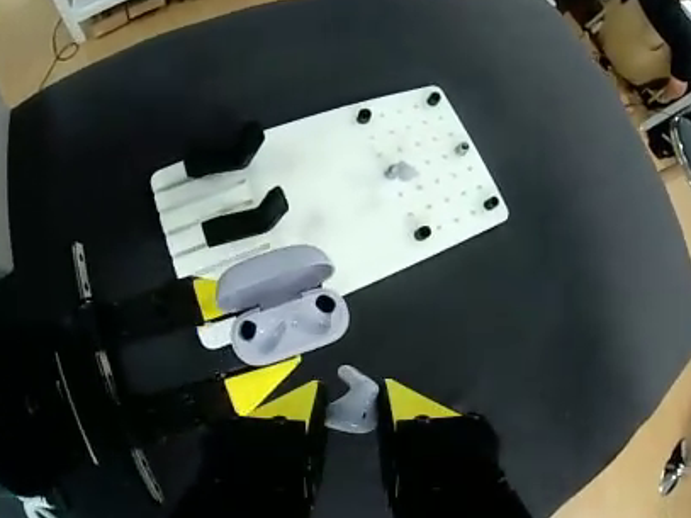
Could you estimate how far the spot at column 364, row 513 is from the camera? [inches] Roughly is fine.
That's 10 inches.
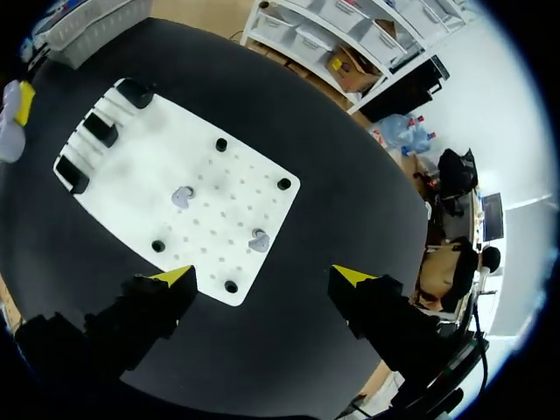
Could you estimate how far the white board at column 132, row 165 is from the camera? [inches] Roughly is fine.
That's 6 inches.
